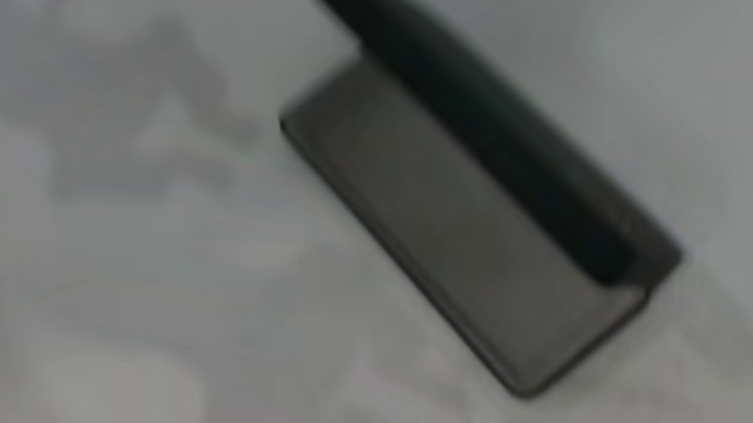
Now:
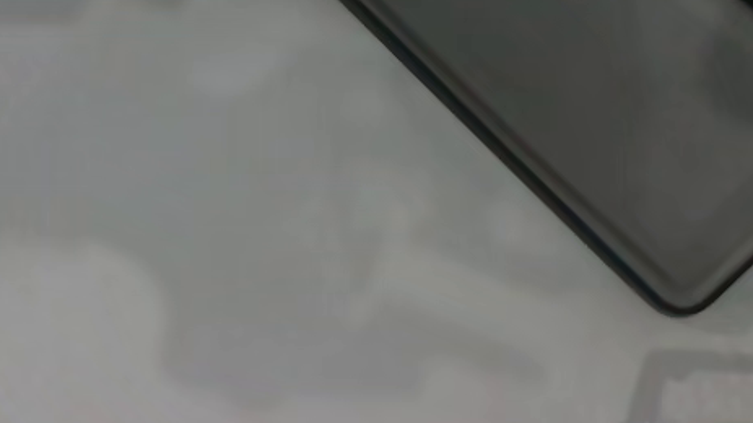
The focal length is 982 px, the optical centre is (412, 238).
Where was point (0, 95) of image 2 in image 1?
[123, 246]
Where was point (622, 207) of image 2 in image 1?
[495, 333]
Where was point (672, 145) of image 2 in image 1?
[527, 297]
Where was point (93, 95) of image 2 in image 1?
[181, 249]
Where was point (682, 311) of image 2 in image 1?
[524, 395]
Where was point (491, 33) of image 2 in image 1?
[426, 224]
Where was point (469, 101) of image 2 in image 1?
[409, 264]
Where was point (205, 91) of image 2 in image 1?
[251, 250]
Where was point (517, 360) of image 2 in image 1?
out of view
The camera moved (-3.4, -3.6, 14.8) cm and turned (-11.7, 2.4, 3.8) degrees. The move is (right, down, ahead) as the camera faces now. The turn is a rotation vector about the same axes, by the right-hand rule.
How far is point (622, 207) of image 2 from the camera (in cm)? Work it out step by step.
Match in image 1: (495, 333)
Lens distortion: small
Without the rotation = (495, 333) rotated by (11.7, -2.4, -3.8) degrees = (453, 128)
Shift in x = 453 − 622 = -169 px
Pixels from centre = 453 − 412 = 41 px
Depth = (focal length × move right − pixels from centre × move ahead) / shift = (982 × (-3.4) − 41 × 14.8) / (-169) = (-3338.8 − 606.8) / (-169) = -3945.6 / (-169) = 23.3 cm
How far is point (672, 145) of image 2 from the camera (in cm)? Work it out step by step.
Match in image 1: (527, 297)
Lens distortion: small
Without the rotation = (527, 297) rotated by (11.7, -2.4, -3.8) degrees = (483, 89)
Shift in x = 483 − 672 = -189 px
Pixels from centre = 483 − 412 = 71 px
Depth = (focal length × move right − pixels from centre × move ahead) / shift = (982 × (-3.4) − 71 × 14.8) / (-189) = (-3338.8 − 1050.8) / (-189) = -4389.6 / (-189) = 23.2 cm
